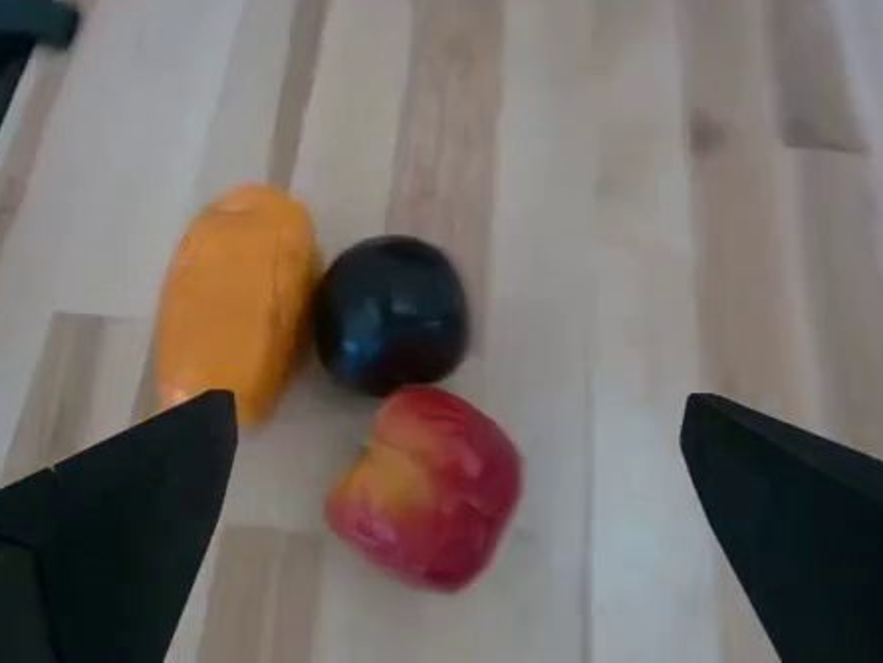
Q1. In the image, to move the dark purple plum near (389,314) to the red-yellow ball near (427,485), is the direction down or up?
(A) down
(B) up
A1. A

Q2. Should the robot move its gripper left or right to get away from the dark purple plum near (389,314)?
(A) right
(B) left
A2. A

